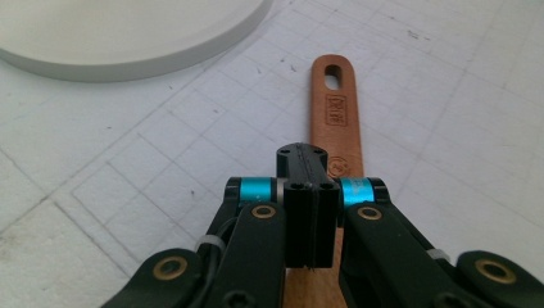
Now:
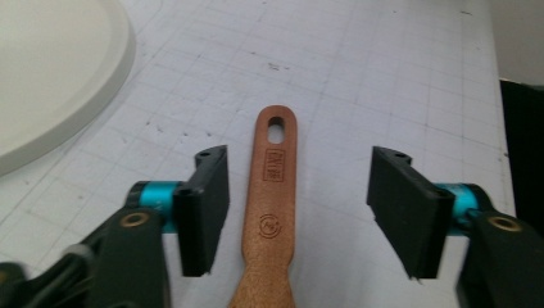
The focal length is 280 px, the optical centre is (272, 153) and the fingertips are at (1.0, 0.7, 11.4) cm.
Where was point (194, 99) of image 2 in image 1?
[329, 48]
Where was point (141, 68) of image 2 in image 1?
[279, 11]
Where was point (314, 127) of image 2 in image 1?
[454, 102]
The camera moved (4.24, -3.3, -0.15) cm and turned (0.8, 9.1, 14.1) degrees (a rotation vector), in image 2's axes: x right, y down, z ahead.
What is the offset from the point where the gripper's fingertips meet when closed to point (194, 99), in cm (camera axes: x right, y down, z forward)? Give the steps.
Match in image 1: (329, 48)
Lens distortion: small
Without the rotation = (329, 48) rotated by (-0.8, -9.1, -14.1) degrees = (258, 49)
Shift in x = 258 - 194 = 64 px
Pixels from centre = 258 - 272 = -14 px
Depth = (focal length * move right - pixels from centre * move ahead) / shift = (280 * 4.24 - (-14) * (-0.15)) / 64 = (1187.2 - 2.1) / 64 = 1185.1 / 64 = 18.5 cm
Right of the camera = (x - centre x) * depth / focal length = (194 - 272) * 18.5 / 280 = -5.2 cm
Down from the camera = (y - centre y) * depth / focal length = (99 - 153) * 18.5 / 280 = -3.6 cm
Offset = (right, down, depth) - fingertips = (-5.2, -3.6, 18.5) - (1.0, 0.7, 11.4) = (-6.2, -4.3, 7.1) cm
Is that point where the fingertips would close? no
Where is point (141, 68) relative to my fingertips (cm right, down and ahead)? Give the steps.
Match in image 1: (279, 11)
Lens distortion: small
Without the rotation = (279, 11) rotated by (-0.8, -9.1, -14.1) degrees = (200, 21)
Shift in x = 200 - 141 = 59 px
Pixels from centre = 200 - 272 = -72 px
Depth = (focal length * move right - pixels from centre * move ahead) / shift = (280 * 4.24 - (-72) * (-0.15)) / 59 = (1187.2 - 10.8) / 59 = 1176.4 / 59 = 19.9 cm
Right of the camera = (x - centre x) * depth / focal length = (141 - 272) * 19.9 / 280 = -9.3 cm
Down from the camera = (y - centre y) * depth / focal length = (68 - 153) * 19.9 / 280 = -6.0 cm
Offset = (right, down, depth) - fingertips = (-9.3, -6.0, 19.9) - (1.0, 0.7, 11.4) = (-10.3, -6.7, 8.5) cm
Is that point where the fingertips would close? no
